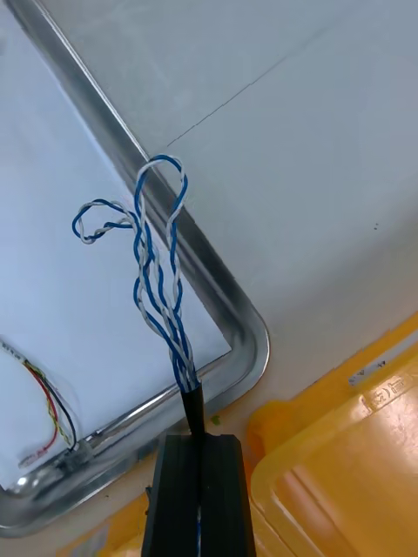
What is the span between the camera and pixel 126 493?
280 mm

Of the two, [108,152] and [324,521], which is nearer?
[108,152]

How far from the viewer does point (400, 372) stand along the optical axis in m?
0.20

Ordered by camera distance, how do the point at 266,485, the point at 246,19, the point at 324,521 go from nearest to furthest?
the point at 266,485 → the point at 246,19 → the point at 324,521

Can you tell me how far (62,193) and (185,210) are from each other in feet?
0.29

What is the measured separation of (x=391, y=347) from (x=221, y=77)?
0.745 feet

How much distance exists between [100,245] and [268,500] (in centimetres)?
20.2

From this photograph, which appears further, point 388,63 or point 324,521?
point 324,521

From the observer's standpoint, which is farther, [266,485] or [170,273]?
[170,273]

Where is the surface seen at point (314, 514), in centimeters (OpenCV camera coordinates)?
(9.5, 19.8, 28.4)

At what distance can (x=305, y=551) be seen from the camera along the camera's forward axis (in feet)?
0.71

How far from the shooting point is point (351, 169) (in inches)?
9.84

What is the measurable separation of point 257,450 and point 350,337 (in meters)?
0.11

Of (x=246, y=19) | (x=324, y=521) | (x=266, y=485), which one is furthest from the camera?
(x=324, y=521)

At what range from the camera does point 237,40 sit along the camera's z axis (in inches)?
9.29

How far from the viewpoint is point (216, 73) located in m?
0.24

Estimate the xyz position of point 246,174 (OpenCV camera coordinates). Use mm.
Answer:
(32, -75, 249)

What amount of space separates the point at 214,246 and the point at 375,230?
122mm

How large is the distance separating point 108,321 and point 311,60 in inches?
9.35

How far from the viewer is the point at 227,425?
0.27 meters

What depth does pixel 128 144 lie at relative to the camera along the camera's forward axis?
243mm

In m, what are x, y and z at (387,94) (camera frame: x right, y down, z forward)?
(0.133, -0.131, 0.243)

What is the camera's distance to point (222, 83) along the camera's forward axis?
0.24m
